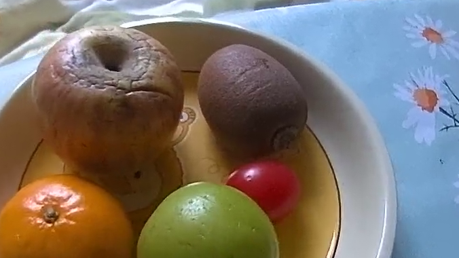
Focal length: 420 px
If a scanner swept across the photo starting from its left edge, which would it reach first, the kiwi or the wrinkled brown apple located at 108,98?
The wrinkled brown apple
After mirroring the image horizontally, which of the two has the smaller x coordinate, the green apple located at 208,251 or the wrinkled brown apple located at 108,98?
The green apple
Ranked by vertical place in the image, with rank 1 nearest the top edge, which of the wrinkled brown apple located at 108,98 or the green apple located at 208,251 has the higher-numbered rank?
The green apple
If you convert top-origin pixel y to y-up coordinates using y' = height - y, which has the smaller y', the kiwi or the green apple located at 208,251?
The green apple
